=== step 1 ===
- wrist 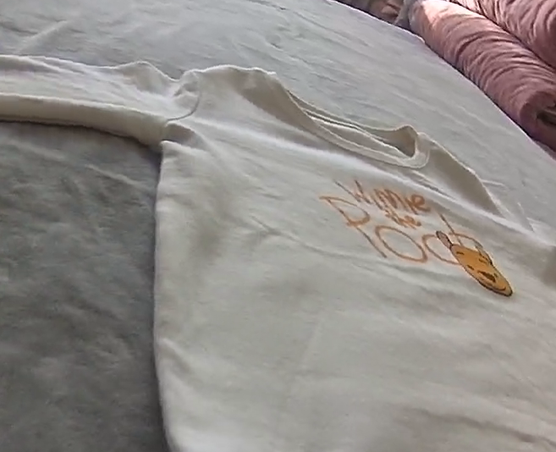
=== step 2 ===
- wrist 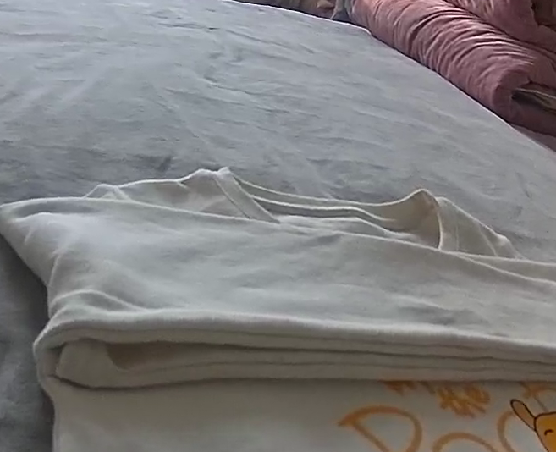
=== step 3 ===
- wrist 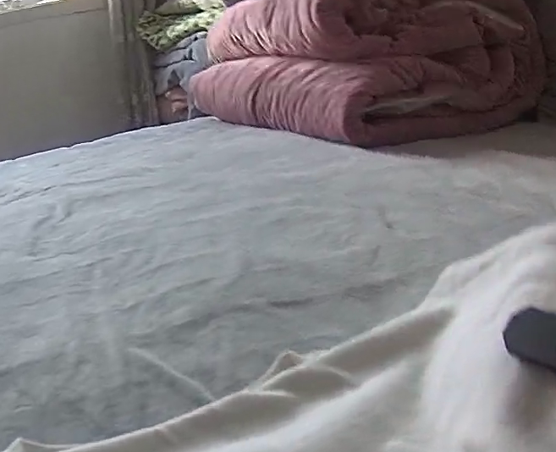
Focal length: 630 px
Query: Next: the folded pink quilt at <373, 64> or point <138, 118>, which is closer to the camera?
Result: The folded pink quilt at <373, 64>
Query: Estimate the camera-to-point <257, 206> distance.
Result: About 67.1 cm
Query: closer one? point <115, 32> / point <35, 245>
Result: Point <35, 245>
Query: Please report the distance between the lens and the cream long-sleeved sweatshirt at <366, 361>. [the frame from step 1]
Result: About 26.2 cm
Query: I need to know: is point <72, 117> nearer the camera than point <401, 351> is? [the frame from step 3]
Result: No
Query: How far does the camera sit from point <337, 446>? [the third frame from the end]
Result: About 21.1 cm
